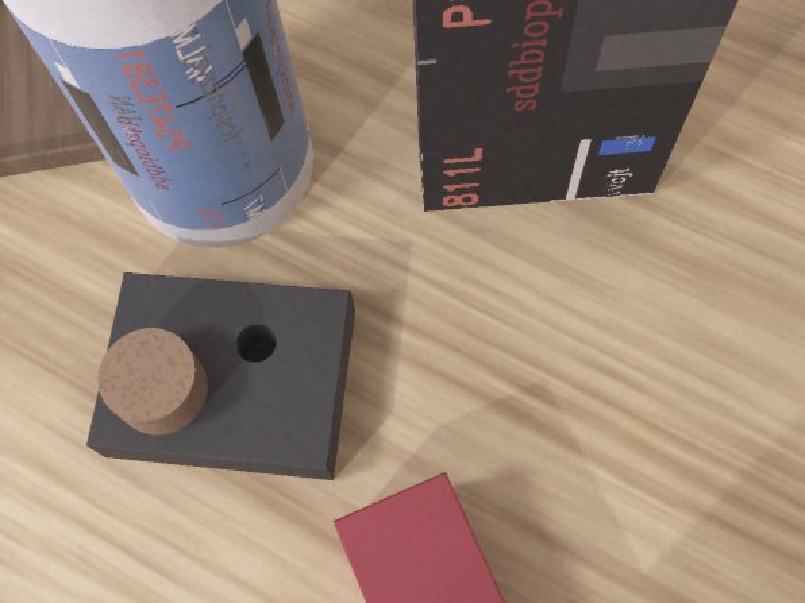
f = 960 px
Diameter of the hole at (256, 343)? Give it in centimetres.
1.3
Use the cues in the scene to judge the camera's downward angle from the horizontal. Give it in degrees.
69
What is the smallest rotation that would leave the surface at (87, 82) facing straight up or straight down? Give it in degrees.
90
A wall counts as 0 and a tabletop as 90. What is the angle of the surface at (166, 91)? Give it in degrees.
0
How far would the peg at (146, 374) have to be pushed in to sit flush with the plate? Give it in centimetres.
1.7
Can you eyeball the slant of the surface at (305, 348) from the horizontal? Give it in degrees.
0
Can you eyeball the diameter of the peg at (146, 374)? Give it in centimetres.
3.0
